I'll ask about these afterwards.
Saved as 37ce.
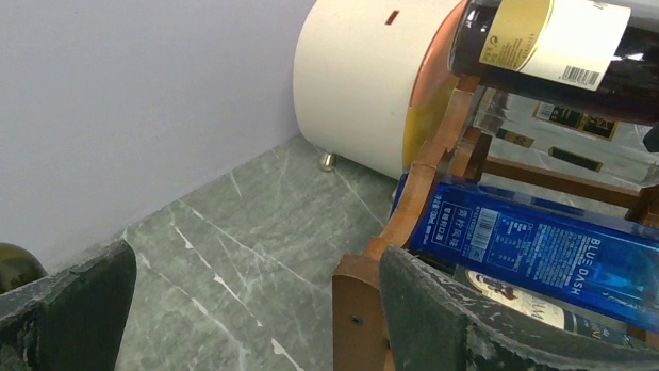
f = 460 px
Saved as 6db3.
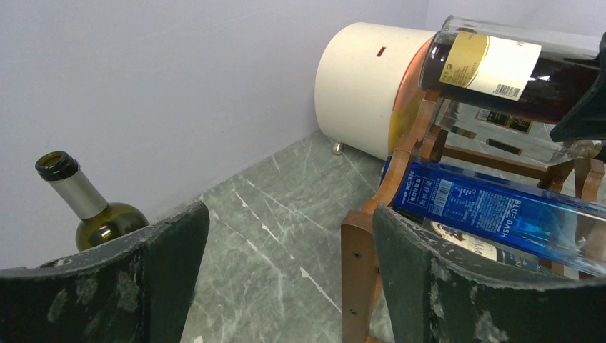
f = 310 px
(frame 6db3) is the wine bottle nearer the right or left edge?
right

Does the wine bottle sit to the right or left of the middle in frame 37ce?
right

